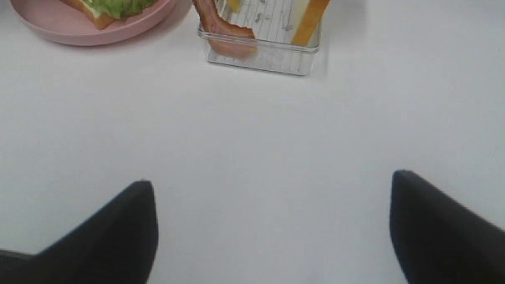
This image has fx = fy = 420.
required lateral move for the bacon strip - Left
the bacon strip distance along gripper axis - 351 mm
